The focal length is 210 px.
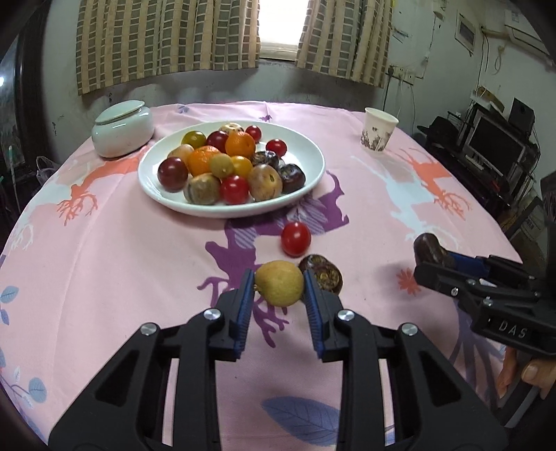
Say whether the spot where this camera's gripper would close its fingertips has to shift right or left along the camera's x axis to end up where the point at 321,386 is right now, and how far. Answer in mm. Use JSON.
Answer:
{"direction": "right", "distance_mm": 32}

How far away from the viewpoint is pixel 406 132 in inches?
44.59

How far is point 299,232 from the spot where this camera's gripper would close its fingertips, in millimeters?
67

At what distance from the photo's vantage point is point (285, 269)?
0.113m

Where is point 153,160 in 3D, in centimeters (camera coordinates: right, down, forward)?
(-18.0, -8.6, 26.1)

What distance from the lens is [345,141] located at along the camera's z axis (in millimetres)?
410

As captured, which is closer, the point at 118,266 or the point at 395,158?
the point at 118,266

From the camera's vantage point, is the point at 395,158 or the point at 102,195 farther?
the point at 395,158

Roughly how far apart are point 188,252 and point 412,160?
45.6 cm

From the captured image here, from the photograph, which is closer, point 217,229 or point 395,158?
point 217,229

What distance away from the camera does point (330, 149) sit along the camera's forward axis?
0.373 metres

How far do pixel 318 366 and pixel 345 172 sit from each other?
27.9cm

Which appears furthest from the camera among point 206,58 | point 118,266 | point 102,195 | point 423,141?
point 423,141

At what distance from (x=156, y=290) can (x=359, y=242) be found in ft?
0.678

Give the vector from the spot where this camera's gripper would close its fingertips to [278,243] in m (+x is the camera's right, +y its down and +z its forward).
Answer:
(0.001, -0.012, 0.077)

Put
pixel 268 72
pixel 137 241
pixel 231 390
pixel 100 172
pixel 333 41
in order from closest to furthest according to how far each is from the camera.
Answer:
pixel 231 390
pixel 137 241
pixel 100 172
pixel 333 41
pixel 268 72

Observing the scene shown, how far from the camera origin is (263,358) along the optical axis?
0.131 meters

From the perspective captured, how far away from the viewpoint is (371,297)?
173mm

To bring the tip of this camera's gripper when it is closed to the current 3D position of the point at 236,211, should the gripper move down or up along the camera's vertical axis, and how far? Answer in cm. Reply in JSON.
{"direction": "up", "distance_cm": 4.2}

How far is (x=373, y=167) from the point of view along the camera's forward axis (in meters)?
0.348

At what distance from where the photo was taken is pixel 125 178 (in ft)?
0.845

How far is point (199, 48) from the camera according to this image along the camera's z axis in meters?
0.567

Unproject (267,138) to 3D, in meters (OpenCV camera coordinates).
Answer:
(-0.018, -0.143, 0.356)

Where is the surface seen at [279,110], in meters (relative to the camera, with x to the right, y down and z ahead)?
(0.005, -0.282, 0.497)

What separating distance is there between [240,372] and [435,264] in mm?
159

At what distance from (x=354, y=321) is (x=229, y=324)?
0.160ft

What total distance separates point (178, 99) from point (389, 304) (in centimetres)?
109.9
